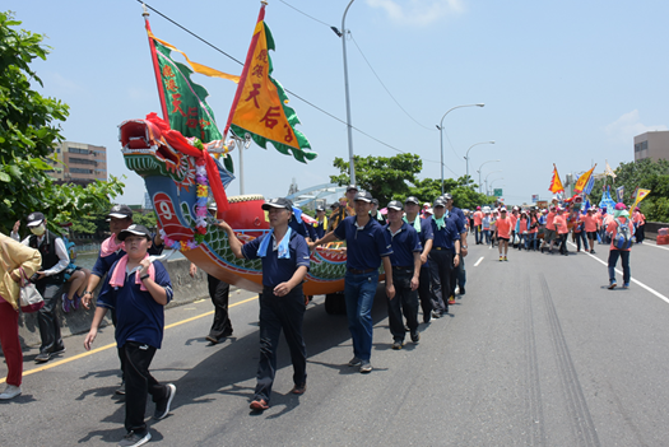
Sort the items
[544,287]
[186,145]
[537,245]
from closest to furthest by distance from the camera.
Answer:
[186,145] → [544,287] → [537,245]

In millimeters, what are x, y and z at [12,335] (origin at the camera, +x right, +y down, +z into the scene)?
(-3034, 1056, 4996)

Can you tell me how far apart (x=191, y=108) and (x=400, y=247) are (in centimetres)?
298

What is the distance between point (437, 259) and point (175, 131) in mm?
4821

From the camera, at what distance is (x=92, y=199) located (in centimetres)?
838

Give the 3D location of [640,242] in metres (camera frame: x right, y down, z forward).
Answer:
(14.12, 0.88, 23.82)

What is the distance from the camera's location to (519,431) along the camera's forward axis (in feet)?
12.8

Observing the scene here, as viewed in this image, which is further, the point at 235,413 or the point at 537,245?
the point at 537,245

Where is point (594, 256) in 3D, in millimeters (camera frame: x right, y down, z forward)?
(9247, 1177, 18392)

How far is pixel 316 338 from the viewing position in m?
7.16

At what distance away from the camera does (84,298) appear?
4.87 metres

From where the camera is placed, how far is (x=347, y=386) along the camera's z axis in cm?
507

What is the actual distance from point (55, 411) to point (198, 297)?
235 inches

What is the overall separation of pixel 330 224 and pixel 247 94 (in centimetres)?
321

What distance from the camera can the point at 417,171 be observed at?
3284 centimetres

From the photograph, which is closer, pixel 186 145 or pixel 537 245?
pixel 186 145

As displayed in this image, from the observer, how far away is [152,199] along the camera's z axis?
5.25 m

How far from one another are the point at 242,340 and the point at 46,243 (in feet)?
8.71

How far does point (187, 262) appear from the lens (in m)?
10.8

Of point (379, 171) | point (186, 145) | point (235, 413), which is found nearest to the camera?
point (235, 413)

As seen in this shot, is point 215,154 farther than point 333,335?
No

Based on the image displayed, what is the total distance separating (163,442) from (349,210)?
517cm

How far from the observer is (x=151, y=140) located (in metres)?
4.91
